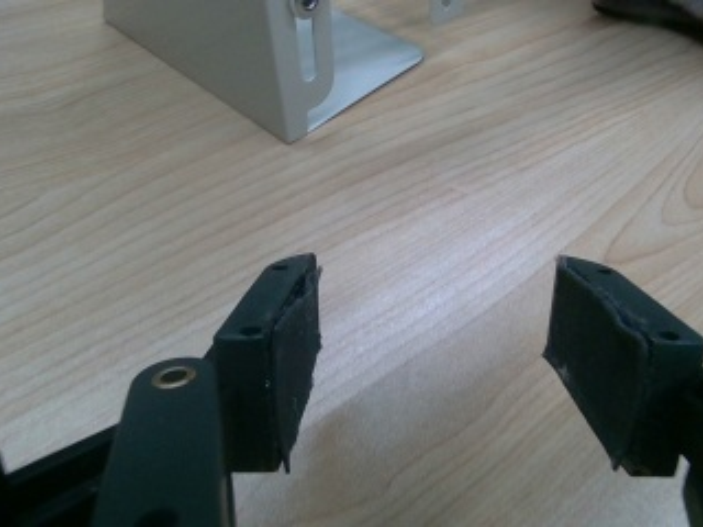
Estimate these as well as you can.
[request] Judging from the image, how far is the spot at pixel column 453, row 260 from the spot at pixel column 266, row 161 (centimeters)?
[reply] About 7.8 cm.
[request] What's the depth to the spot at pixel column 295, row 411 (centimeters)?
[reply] About 8.2 cm.
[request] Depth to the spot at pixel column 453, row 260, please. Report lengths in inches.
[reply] About 5.8 in.
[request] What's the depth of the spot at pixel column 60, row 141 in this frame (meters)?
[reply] About 0.186 m.
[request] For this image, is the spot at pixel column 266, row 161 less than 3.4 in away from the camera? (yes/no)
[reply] No.
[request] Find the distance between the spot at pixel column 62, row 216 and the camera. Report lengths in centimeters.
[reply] About 16.2 cm.
